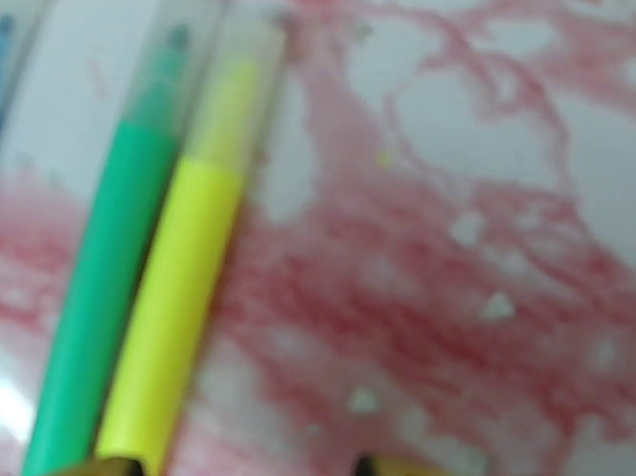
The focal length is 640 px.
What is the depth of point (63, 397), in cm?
13.5
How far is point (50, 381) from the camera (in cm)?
13.7
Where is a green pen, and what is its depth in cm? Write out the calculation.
Location: (148, 137)
Opposite edges: (86, 227), (148, 246)
Apparent size = √((148 - 86)² + (246 - 227)²) = 65 px
True size ≈ 1.5 cm
Depth = focal length × true size / apparent size = 640 × 1.5 / 65 = 14.8 cm
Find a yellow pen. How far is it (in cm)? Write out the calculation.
Location: (211, 170)
Opposite edges: (155, 234), (224, 254)
Apparent size = √((224 - 155)² + (254 - 234)²) = 72 px
True size ≈ 1.6 cm
Depth = focal length × true size / apparent size = 640 × 1.6 / 72 = 14.2 cm
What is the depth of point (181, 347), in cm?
13.6
